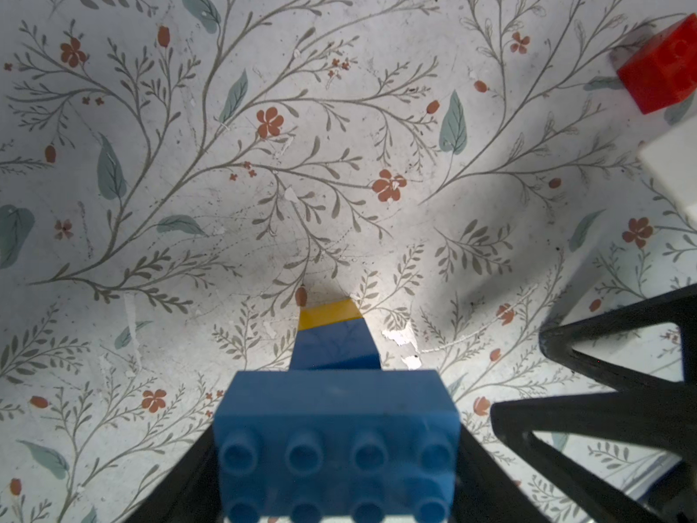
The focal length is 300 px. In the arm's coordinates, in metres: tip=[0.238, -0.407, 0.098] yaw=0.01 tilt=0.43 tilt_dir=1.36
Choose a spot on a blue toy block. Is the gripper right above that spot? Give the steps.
Blue toy block: at (337, 434)
Spot straight below the gripper: (334, 426)
Error right in the picture: about -0.002 m
Error up in the picture: about 0.013 m, ignoring height (the point only appears below the landing spot because of the viewpoint)
Picture right, in the arm's axes = (cos(yaw), sin(yaw)) = (cos(0.01), sin(0.01)) = (1.000, 0.010)
Picture up, in the arm's axes = (-sin(yaw), cos(yaw)) = (-0.010, 1.000)
Move = error right * picture right + error up * picture up = -0.002 * (1.000, 0.010) + 0.013 * (-0.010, 1.000) = (-0.002, 0.013) m
New position = tip + move = (0.238, -0.407) + (-0.002, 0.013) = (0.236, -0.394) m
Distance to move = sqrt((-0.002)^2 + 0.013^2) = 0.013 m
Lined up (within 0.02 m)? 0.013 < 0.02, so yes
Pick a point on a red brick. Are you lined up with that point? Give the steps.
Red brick: at (674, 64)
Spot straight below the gripper: (334, 426)
Error right in the picture: about 0.193 m
Error up in the picture: about 0.146 m
Picture right, in the arm's axes = (cos(yaw), sin(yaw)) = (cos(0.01), sin(0.01)) = (1.000, 0.010)
Picture up, in the arm's axes = (-sin(yaw), cos(yaw)) = (-0.010, 1.000)
Move = error right * picture right + error up * picture up = 0.193 * (1.000, 0.010) + 0.146 * (-0.010, 1.000) = (0.192, 0.148) m
New position = tip + move = (0.238, -0.407) + (0.192, 0.148) = (0.430, -0.259) m
Distance to move = sqrt(0.192^2 + 0.148^2) = 0.242 m
Lined up (within 0.02 m)? 0.242 >= 0.02, so no
